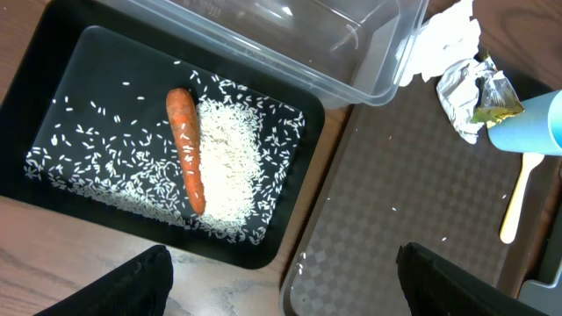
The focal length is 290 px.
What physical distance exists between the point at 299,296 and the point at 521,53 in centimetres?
44.4

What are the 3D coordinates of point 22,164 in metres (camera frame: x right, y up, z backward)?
(-0.250, -0.006, -0.270)

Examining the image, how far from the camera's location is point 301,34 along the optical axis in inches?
12.96

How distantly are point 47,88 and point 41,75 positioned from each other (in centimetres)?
1.5

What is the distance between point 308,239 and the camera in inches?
12.97

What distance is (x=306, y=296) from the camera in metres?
0.329

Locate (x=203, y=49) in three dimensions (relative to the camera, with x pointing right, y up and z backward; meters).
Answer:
(-0.078, 0.106, -0.277)

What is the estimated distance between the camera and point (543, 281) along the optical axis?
1.243 ft

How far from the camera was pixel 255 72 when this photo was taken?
28.8 centimetres

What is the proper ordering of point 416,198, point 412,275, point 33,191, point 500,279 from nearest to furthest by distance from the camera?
point 412,275 → point 33,191 → point 416,198 → point 500,279

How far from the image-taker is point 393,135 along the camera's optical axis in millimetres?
351

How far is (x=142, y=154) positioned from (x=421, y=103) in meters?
0.332

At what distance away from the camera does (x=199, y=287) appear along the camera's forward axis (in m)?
0.308

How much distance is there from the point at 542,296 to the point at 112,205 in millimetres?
533

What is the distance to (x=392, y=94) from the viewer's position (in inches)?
9.70

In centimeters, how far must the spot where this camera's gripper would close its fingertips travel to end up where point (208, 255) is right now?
20.8

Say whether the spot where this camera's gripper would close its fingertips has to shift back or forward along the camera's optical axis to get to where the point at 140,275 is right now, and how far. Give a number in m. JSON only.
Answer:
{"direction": "back", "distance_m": 0.019}

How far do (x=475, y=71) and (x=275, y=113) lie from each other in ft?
0.763

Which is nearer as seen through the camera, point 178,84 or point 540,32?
point 178,84

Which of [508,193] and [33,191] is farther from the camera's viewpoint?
[508,193]

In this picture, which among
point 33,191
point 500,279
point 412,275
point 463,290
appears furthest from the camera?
point 500,279

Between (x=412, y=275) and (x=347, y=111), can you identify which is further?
(x=347, y=111)

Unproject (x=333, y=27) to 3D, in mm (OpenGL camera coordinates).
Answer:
(60, 155, -337)

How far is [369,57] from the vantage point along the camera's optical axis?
316 mm

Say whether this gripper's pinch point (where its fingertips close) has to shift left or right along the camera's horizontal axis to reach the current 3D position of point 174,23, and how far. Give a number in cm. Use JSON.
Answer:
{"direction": "left", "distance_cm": 9.0}

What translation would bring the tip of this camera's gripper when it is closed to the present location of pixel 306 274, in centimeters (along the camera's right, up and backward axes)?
(2.9, -10.0, -23.4)

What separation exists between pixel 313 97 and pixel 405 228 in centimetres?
20.1
